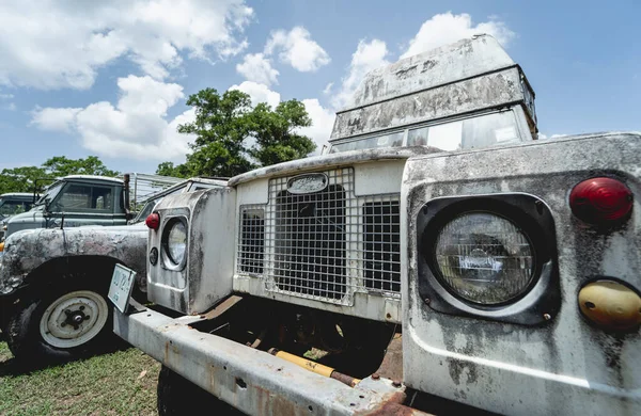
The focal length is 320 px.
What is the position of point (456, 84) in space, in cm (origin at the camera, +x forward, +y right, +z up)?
(267, 114, 103)

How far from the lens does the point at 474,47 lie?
2797mm

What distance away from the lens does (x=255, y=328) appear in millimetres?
2215

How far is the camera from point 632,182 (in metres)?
0.80

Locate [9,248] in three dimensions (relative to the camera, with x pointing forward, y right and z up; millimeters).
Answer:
(3236, -3151, -405)

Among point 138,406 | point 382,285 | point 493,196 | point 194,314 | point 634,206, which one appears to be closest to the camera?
point 634,206

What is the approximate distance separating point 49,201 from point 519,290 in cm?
882

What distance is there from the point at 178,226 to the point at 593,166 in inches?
85.3

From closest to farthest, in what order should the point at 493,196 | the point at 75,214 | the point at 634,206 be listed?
the point at 634,206 < the point at 493,196 < the point at 75,214

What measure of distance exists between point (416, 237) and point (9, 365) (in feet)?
15.2

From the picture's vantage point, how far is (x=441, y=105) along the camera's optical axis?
8.73 ft

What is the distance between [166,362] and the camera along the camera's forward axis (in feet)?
5.53

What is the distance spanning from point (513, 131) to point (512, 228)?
1651 mm

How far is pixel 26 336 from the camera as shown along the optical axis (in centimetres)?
330

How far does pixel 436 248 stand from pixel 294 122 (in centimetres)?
2178

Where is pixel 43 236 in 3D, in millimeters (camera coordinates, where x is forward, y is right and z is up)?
(3400, -2947, -301)

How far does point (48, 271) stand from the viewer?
345 centimetres

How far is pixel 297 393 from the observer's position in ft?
3.64

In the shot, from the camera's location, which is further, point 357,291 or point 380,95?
point 380,95

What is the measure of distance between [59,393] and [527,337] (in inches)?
147

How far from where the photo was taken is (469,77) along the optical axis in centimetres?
264

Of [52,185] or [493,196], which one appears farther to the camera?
[52,185]

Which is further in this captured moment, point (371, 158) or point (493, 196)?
point (371, 158)
